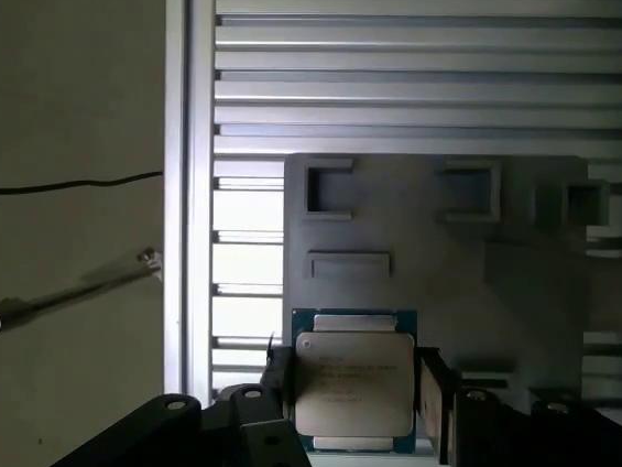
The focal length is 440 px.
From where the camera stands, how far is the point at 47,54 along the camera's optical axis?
3.781 feet

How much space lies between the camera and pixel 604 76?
0.305m

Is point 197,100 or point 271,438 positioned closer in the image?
point 271,438

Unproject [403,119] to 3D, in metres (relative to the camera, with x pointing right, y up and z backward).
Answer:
(0.067, 0.083, -0.314)

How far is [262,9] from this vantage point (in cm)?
31.6

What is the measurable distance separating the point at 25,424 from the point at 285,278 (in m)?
1.287

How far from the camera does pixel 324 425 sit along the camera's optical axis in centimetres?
15.6

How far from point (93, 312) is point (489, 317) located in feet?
3.752

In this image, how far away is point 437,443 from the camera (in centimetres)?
12.4

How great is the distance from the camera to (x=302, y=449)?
8.9 cm

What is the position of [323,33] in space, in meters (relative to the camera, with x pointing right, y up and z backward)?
(0.009, 0.146, -0.314)

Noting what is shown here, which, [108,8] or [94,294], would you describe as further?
[108,8]

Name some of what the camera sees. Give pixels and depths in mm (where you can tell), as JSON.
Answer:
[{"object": "cpu", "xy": [355, 386], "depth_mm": 155}, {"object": "grey plastic tray", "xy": [517, 291]}]

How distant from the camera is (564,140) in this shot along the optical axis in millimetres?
308

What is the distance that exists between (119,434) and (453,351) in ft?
0.876

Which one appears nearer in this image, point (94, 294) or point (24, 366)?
point (94, 294)

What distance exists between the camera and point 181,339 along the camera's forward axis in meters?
0.328

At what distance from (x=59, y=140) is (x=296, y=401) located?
1243 millimetres
